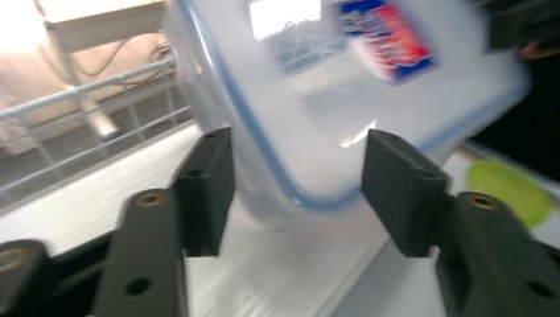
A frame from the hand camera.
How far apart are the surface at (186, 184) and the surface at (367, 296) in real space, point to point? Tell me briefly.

~12.8 inches

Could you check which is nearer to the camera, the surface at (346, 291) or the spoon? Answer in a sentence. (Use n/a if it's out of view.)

n/a

